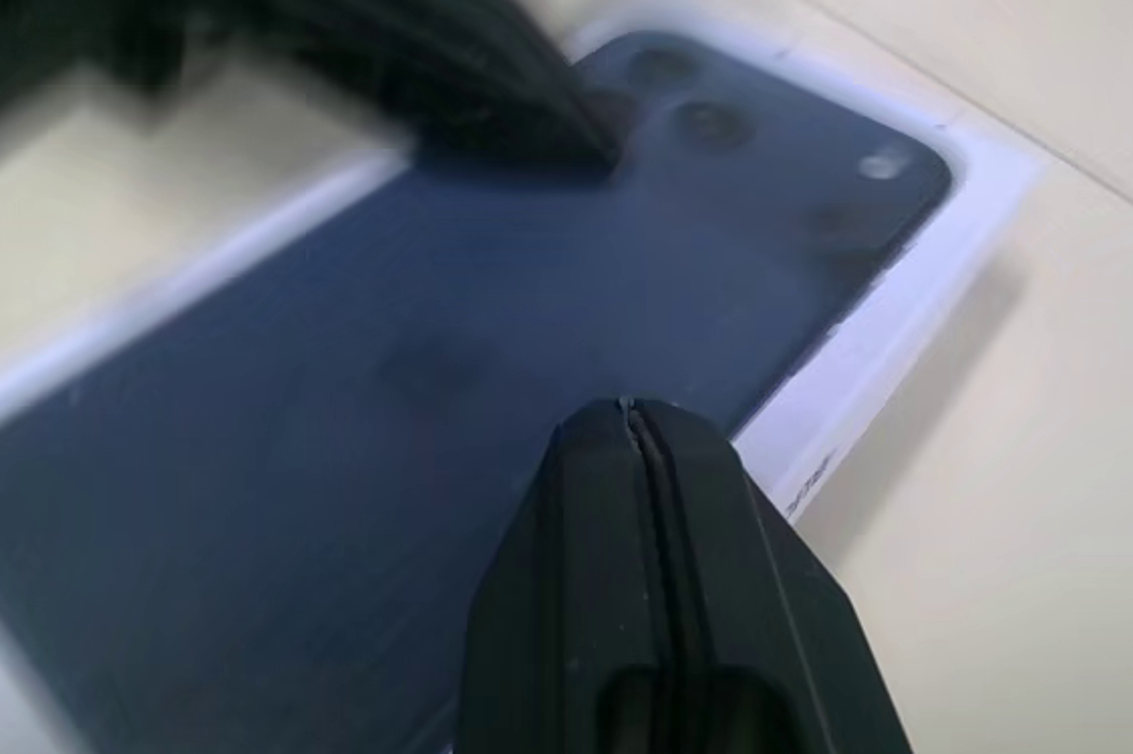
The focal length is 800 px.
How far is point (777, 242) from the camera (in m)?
0.13
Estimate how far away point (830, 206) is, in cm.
13.4
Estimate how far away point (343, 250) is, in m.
0.13
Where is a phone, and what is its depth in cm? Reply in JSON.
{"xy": [292, 704], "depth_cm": 8.8}
